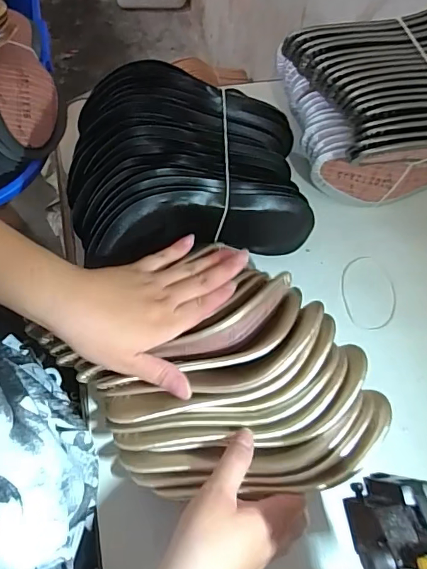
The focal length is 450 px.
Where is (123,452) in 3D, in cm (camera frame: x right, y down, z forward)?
(-8.7, 14.8, 40.2)

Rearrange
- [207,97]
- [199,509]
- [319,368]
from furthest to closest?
1. [207,97]
2. [319,368]
3. [199,509]

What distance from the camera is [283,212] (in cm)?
47.0

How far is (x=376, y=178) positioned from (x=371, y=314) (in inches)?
5.89

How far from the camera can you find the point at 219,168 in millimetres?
462

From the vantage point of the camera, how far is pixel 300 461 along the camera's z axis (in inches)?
15.84

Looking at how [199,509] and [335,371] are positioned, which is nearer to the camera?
[199,509]

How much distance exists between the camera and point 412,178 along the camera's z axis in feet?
1.80

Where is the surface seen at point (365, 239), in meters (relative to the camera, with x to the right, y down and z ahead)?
(0.162, -0.057, 0.546)

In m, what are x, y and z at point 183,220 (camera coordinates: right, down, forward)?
(-0.040, -0.073, 0.481)

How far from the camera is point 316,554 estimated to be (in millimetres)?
447

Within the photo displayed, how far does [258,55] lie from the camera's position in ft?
3.98

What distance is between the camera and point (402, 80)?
18.78 inches

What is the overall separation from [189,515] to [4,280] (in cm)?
22.6

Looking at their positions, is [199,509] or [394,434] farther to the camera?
[394,434]

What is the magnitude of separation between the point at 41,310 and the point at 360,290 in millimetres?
351

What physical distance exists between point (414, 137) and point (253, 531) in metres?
0.37

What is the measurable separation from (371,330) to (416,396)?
0.07 meters

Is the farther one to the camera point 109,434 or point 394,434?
point 394,434

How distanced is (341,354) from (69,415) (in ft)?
0.82

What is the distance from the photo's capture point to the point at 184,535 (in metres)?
0.34

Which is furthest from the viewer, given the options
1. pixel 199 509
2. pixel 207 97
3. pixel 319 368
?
pixel 207 97

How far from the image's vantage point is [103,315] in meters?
0.34
